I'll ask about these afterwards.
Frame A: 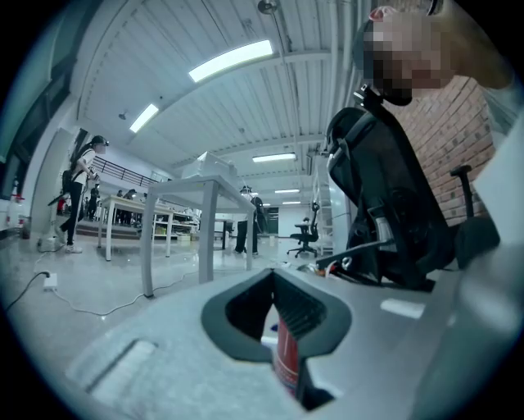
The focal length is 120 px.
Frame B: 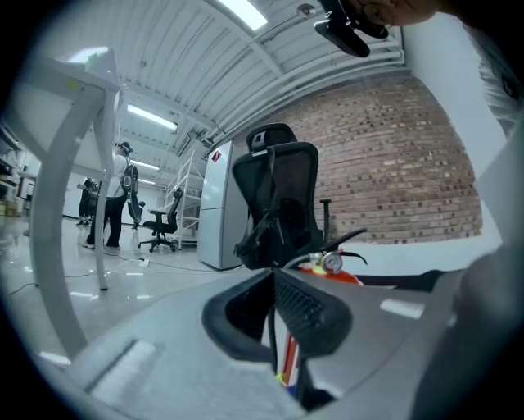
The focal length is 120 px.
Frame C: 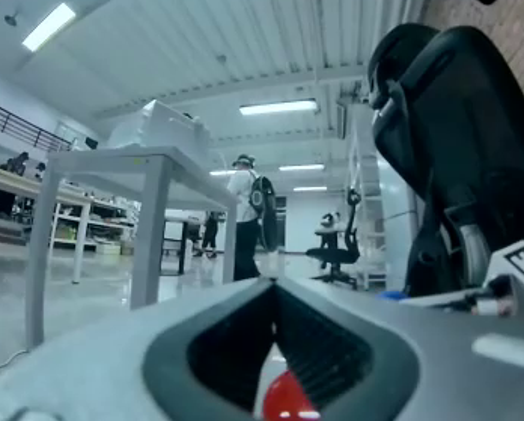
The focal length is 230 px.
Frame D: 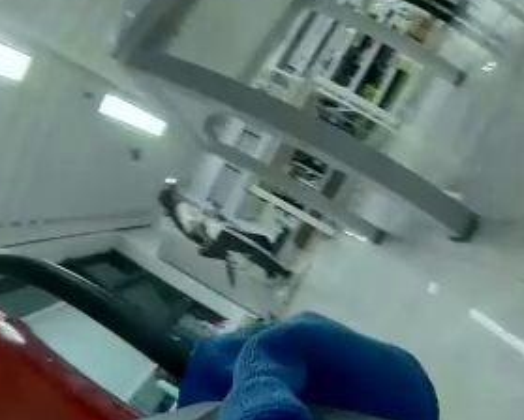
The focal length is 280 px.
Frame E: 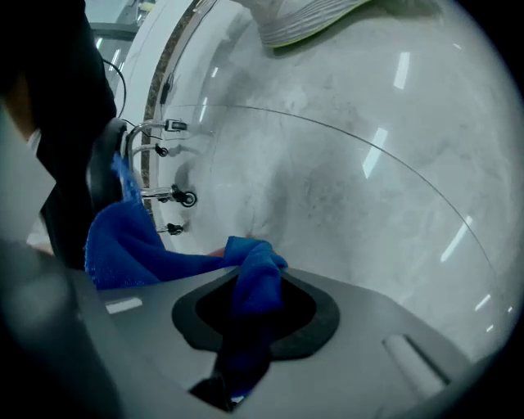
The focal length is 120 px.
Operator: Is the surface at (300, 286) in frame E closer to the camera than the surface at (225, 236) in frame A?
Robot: yes
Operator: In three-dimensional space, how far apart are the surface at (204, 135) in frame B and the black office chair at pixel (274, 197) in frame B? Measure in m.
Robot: 3.17
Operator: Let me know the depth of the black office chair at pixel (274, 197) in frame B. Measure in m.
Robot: 0.52
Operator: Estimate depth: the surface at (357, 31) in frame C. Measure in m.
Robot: 1.98
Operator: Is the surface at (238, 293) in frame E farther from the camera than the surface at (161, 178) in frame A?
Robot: no
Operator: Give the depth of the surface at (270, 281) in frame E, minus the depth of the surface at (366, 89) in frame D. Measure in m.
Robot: -3.85
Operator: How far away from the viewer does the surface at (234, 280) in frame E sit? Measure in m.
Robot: 0.08
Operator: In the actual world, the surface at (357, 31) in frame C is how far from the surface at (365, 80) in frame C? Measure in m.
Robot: 0.74
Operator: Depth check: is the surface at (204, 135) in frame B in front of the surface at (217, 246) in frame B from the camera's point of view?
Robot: no
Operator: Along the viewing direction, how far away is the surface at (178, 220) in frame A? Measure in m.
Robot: 3.95
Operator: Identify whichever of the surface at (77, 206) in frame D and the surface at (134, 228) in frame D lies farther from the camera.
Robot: surface at (134, 228) in frame D
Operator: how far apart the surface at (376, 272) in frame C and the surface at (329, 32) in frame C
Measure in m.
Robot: 2.78
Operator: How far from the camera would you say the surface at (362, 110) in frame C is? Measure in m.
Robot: 2.99
